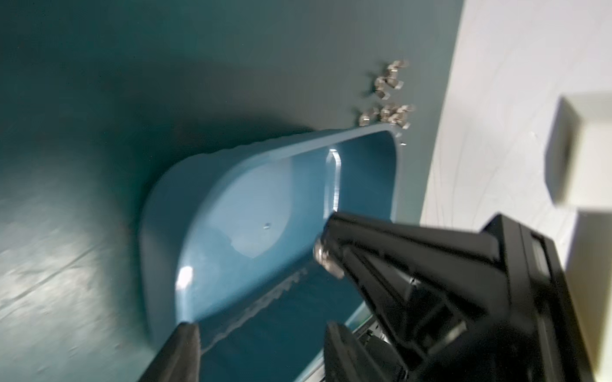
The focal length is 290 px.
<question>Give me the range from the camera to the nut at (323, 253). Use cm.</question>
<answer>18.5 cm</answer>
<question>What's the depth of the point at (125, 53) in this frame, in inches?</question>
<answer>5.1 in</answer>
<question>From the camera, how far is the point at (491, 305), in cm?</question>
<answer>13.4 cm</answer>
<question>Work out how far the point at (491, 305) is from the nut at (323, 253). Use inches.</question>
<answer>3.3 in</answer>
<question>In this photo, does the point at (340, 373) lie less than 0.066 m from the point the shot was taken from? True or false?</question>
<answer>False</answer>
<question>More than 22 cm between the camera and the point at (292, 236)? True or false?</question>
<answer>True</answer>
